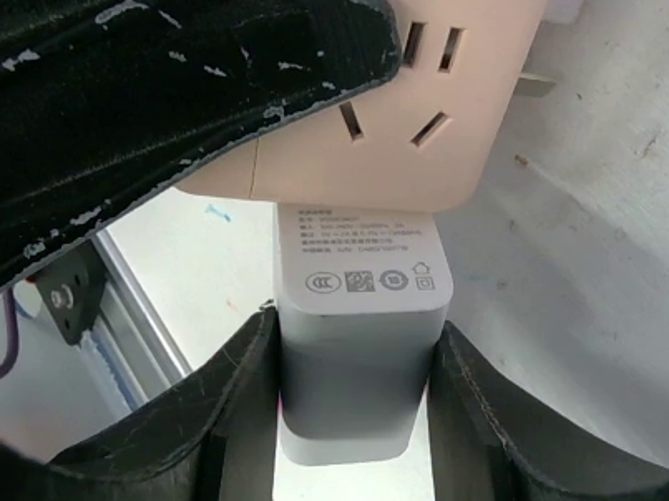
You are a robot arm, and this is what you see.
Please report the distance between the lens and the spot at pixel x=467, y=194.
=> Looks like 12.3 cm.
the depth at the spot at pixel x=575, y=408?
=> I'd estimate 15.5 cm.
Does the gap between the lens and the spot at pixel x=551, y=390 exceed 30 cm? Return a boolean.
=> false
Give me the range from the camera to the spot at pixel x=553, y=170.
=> Roughly 14.4 cm.
